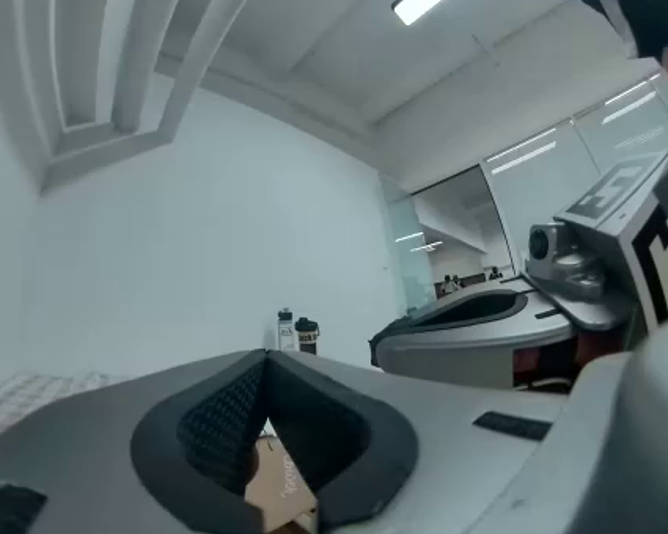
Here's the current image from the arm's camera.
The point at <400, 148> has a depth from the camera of 2982 millimeters.
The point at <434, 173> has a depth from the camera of 2797 millimeters.
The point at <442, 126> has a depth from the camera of 2632 millimeters.
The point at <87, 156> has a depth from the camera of 594 millimeters.
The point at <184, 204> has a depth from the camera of 938 millimeters.
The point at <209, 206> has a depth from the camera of 1036 millimeters.
